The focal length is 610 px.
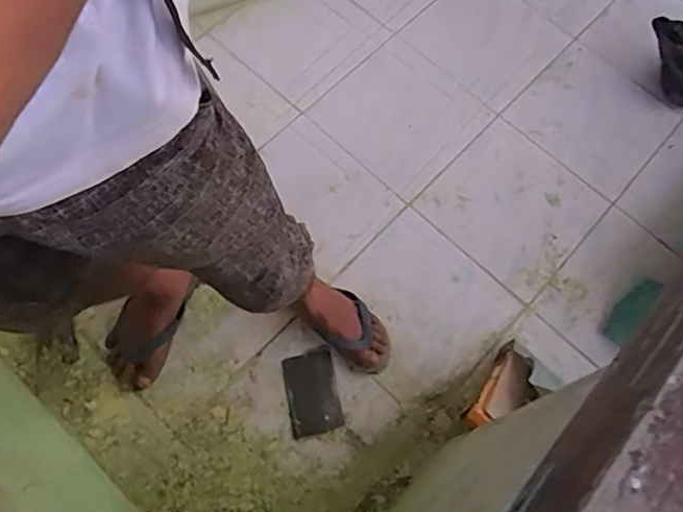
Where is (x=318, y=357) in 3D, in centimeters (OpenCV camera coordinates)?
(-4.0, 17.8, 109.2)

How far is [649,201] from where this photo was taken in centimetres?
116.2

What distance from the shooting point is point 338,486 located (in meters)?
1.026

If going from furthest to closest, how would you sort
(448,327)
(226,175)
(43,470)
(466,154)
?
(466,154) → (448,327) → (43,470) → (226,175)

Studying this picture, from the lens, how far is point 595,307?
111.6 centimetres

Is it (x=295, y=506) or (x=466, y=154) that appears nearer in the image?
(x=295, y=506)

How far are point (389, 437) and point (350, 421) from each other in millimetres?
70

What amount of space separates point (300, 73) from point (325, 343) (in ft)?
2.210

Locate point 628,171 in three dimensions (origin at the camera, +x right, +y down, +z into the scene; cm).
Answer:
(57.9, -17.1, 120.2)

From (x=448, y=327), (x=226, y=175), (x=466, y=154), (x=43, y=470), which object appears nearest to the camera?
(x=226, y=175)

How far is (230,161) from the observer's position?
1.705 feet

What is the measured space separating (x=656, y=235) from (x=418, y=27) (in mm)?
671

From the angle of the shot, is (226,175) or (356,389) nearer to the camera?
(226,175)

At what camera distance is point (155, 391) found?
1.076m

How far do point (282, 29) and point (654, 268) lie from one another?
968 mm

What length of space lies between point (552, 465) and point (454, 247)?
3.102ft

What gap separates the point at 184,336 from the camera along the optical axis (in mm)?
1108

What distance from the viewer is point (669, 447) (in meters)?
0.180

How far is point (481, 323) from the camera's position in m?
1.118

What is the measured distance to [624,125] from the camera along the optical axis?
1.219 meters

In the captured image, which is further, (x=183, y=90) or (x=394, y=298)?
(x=394, y=298)

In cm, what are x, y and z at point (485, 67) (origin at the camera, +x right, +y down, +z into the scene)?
(31.4, -41.1, 129.1)

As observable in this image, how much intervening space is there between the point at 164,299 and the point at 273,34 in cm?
72.7
